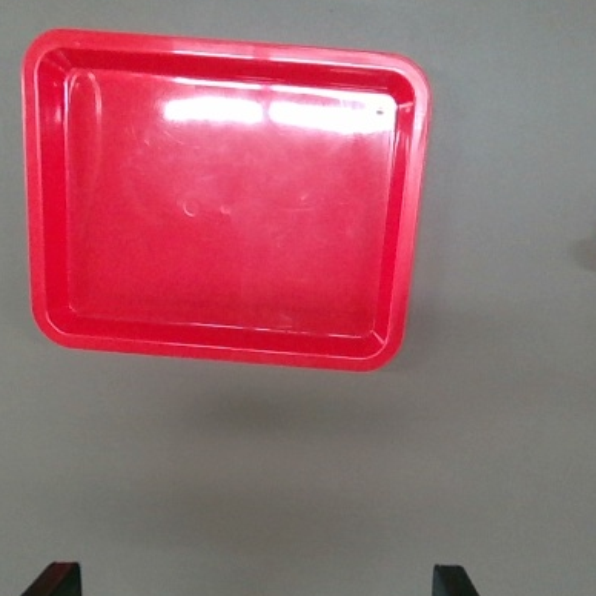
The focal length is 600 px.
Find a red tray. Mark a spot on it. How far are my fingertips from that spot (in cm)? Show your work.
Where the fingertips would meet: at (259, 577), depth: about 16.4 cm
Red tray: at (223, 192), depth: about 52.5 cm
Forward = object depth - fingertip depth = 52.5 - 16.4 = 36.1 cm
Right of the fingertips: about -5.4 cm
Down from the fingertips: about -20.3 cm
Distance = sqrt(forward^2 + right^2 + down^2) = sqrt(36.1^2 + (-5.4)^2 + (-20.3)^2) = 41.8 cm
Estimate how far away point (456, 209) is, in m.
0.525
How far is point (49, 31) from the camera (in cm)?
46.8
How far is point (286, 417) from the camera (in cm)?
58.0
